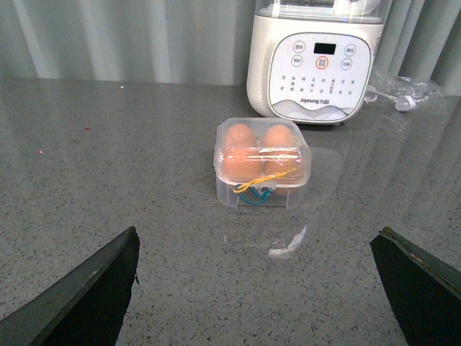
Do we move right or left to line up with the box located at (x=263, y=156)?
For the box, it's right.

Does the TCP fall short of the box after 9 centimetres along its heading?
Yes

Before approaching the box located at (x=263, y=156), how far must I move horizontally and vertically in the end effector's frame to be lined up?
It's 2.5 centimetres to the right and 5.7 centimetres down in the gripper's frame.

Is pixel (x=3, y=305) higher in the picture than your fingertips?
No.

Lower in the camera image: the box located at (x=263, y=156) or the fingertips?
The fingertips are lower in the camera image.

